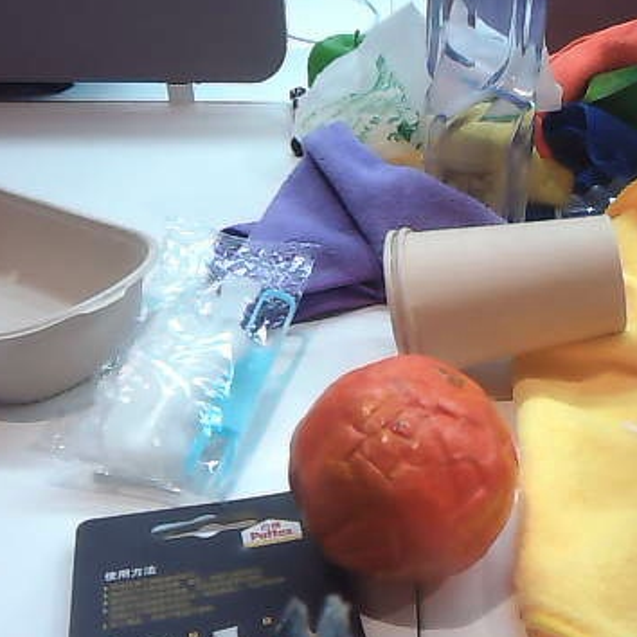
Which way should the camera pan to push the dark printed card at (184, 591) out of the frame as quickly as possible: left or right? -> right
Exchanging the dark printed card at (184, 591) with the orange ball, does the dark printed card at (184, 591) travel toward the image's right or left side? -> right
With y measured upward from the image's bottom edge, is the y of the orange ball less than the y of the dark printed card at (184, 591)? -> no
